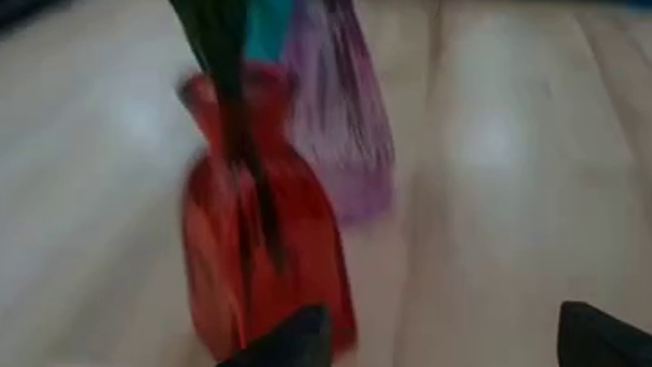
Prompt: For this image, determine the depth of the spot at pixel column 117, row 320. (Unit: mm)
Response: It's about 262 mm away.

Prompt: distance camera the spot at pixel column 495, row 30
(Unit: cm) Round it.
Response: Looks like 56 cm.

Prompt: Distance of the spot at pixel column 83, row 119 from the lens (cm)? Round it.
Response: I'd estimate 43 cm.

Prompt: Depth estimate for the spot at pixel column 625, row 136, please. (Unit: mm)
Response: That's 376 mm.

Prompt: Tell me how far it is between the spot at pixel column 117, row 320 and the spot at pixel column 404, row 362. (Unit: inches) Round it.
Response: About 5 in.

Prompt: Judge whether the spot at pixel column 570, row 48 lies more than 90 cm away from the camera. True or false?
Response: False

